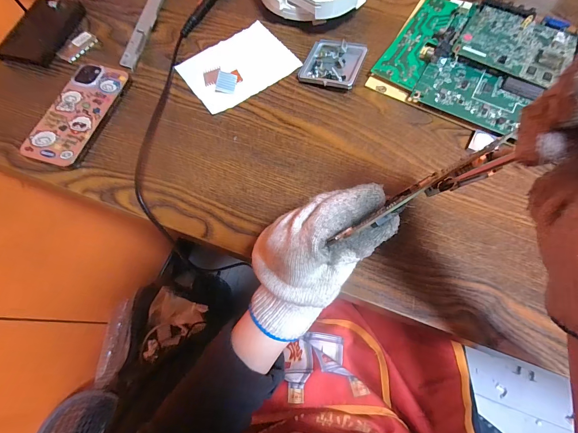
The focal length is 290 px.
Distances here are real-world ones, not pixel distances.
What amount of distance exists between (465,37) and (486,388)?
94.4cm

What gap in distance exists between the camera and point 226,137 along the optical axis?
0.34 m

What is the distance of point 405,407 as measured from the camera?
34.4 centimetres

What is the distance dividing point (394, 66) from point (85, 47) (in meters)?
0.39

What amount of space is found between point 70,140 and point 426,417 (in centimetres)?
52.0

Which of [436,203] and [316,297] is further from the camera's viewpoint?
[436,203]

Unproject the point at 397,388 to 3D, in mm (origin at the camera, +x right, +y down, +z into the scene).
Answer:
(138, 218, 354)

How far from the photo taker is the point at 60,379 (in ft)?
2.78

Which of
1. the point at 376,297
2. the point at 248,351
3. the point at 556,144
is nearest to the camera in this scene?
the point at 556,144

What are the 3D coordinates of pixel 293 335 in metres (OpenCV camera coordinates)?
(0.005, 0.100, 0.241)

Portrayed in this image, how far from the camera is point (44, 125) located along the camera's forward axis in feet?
1.09

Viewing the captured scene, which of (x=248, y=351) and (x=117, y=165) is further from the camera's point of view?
(x=117, y=165)

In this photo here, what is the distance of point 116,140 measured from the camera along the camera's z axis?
338 millimetres

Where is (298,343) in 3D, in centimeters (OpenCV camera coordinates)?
(1.5, 18.3, 41.2)

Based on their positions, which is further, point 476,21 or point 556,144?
point 476,21

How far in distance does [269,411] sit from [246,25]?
0.51 metres

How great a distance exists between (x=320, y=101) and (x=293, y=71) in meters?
0.05

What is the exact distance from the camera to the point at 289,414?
35.6cm

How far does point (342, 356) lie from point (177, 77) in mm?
436

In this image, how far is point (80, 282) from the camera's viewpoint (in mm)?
805

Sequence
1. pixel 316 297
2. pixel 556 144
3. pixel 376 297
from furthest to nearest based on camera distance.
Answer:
pixel 376 297
pixel 316 297
pixel 556 144

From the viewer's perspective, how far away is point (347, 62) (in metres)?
0.36

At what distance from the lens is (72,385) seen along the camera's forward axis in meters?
0.88
